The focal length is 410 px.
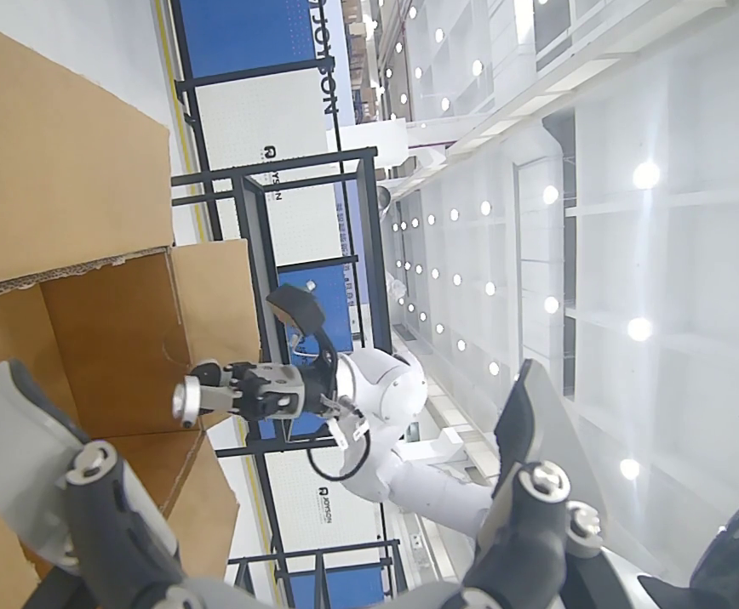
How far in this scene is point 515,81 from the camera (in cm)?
560.5

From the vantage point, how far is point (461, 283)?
7305mm

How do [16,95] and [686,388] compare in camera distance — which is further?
[686,388]

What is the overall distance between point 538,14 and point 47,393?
6.41 meters

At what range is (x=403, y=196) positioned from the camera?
7953 millimetres

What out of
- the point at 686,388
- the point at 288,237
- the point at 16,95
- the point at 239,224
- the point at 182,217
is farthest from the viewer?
the point at 686,388

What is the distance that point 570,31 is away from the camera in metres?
4.82

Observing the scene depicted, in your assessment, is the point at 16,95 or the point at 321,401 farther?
the point at 321,401

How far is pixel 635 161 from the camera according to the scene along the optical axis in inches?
173.91

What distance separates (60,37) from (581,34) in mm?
5095

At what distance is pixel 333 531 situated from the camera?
11.162 ft

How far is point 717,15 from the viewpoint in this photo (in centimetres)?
367.4

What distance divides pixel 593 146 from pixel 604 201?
63.9 cm

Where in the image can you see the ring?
(186, 404)

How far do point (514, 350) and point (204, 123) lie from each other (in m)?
5.02

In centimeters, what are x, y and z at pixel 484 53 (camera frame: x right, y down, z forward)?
(155.1, -342.2, 599.4)

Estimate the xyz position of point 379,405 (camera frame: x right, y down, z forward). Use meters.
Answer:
(0.012, 0.119, 0.478)

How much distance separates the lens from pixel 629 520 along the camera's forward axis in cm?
447.3
